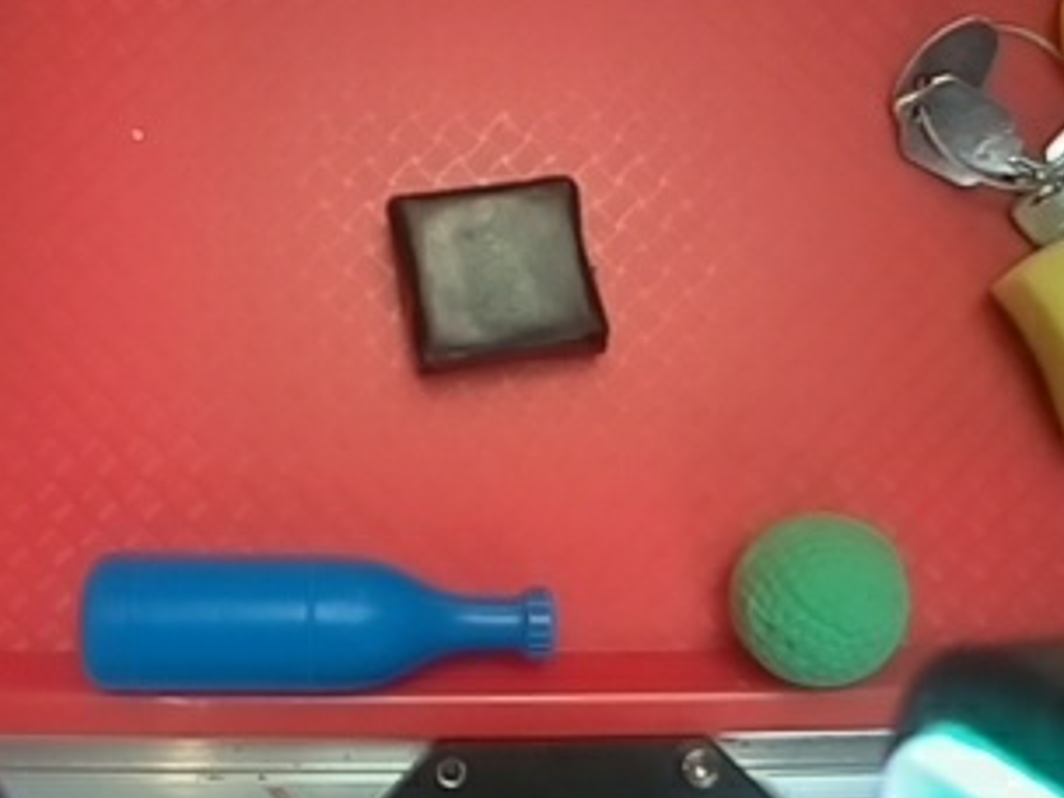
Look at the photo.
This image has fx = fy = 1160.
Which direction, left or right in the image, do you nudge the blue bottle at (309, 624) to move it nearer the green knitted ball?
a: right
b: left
a
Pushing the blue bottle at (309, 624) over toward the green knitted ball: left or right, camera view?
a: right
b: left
a
